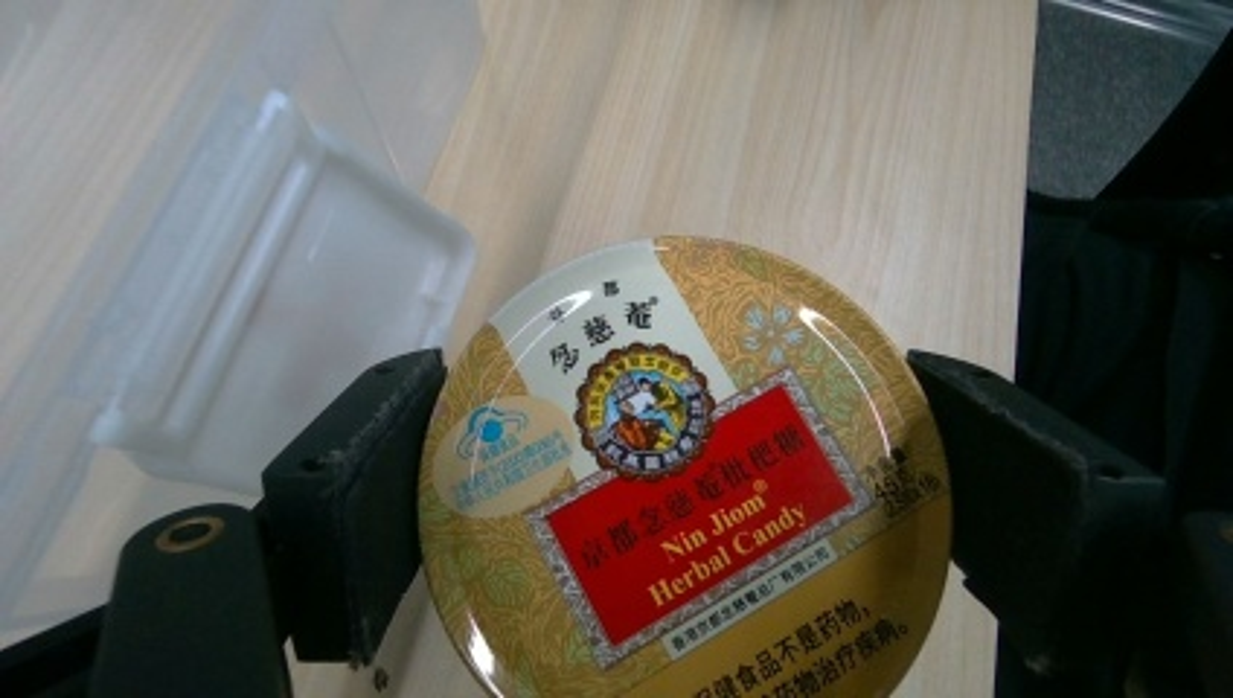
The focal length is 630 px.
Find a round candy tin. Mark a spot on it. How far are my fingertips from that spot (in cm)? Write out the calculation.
Where the fingertips would meet: pixel (670, 391), depth: about 11.4 cm
Round candy tin: pixel (687, 490), depth: about 7.8 cm
Ahead = object depth - fingertip depth = 7.8 - 11.4 = -3.6 cm
Right of the fingertips: about -0.1 cm
Down from the fingertips: about 1.0 cm
Total distance = sqrt(ahead^2 + right^2 + down^2) = sqrt((-3.6)^2 + (-0.1)^2 + 1.0^2) = 3.7 cm
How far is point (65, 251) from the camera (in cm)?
19.8
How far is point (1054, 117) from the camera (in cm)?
106.7
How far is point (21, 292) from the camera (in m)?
0.193
